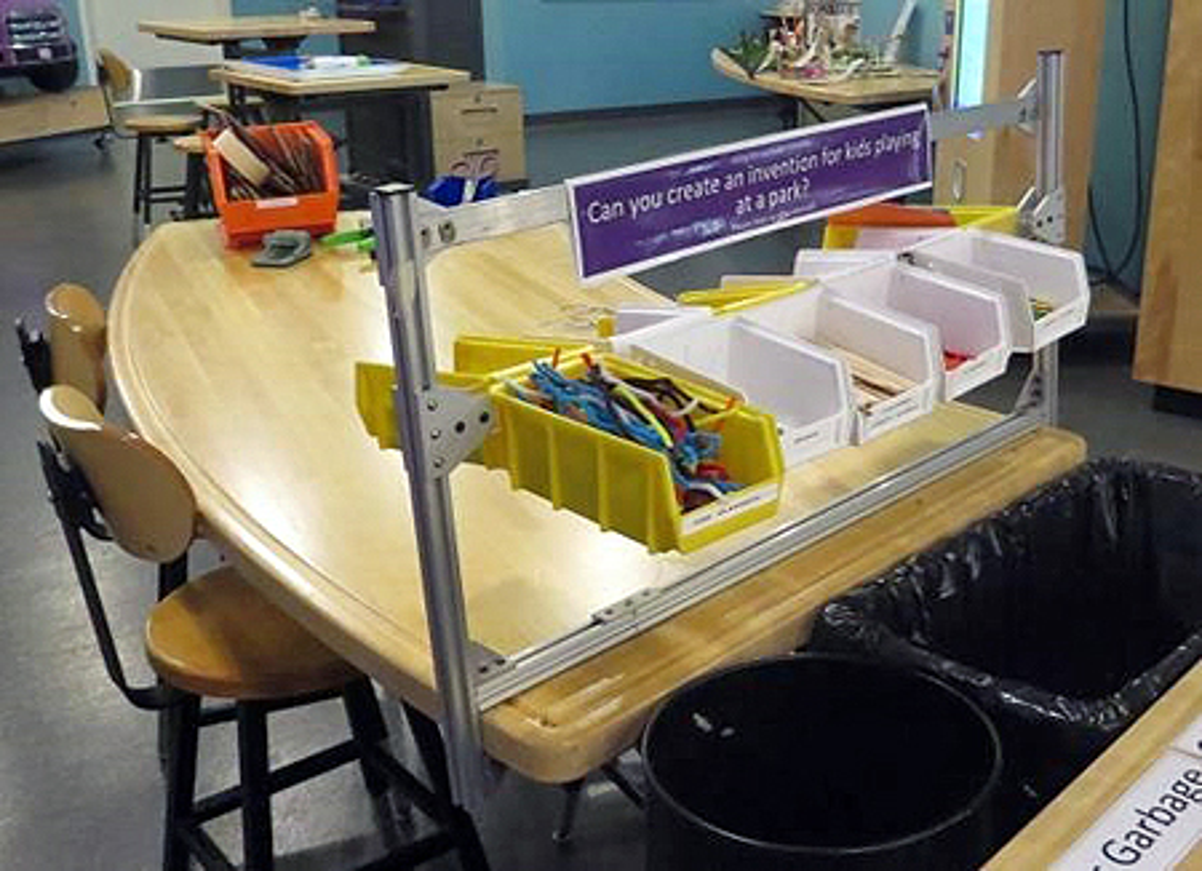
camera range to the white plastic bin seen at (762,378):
242.6 cm.
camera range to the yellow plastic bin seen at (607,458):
213.8 cm.
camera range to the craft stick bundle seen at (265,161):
435.5 cm.
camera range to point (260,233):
425.8 cm.
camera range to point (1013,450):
286.8 cm.
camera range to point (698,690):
227.1 cm.
